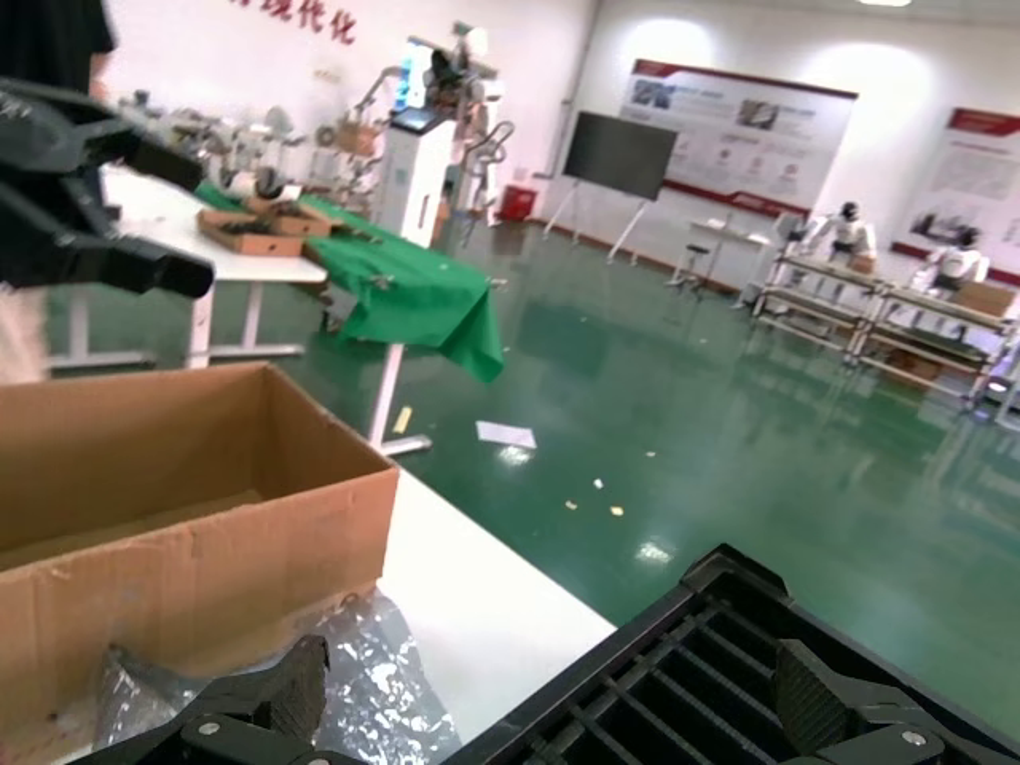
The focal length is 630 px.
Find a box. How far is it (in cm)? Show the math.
Location: (260, 246)
Opposite edges: (200, 230), (301, 239)
Span in the image = √((301 - 200)² + (239 - 230)²) = 101 px
Physical span ≈ 26.8 cm
Distance = focal length × physical span / span in the image = 630 × 26.8 / 101 = 167.2 cm
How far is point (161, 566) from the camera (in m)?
0.409
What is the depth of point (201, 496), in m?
0.682
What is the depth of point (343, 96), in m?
6.230
